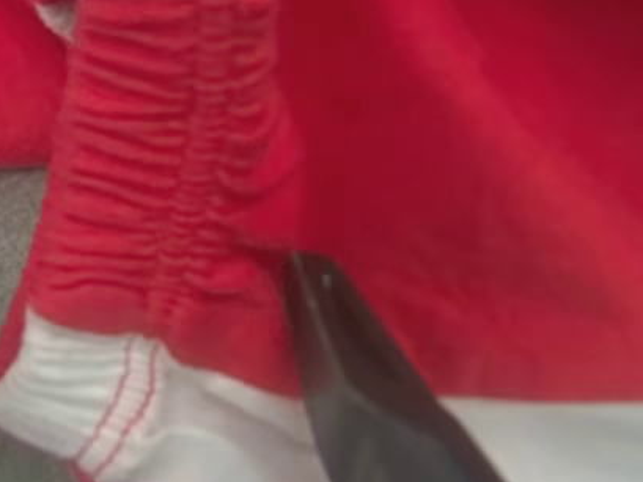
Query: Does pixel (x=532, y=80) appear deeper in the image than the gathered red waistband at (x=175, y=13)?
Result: Yes.
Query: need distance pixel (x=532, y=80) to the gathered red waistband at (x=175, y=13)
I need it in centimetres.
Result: 5.7 centimetres.
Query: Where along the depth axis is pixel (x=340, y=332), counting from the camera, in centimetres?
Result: 9.2 centimetres.
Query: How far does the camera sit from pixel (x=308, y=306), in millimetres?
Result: 95 millimetres.
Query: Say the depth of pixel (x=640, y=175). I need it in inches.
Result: 5.0 inches.
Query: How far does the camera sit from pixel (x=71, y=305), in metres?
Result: 0.093 metres.
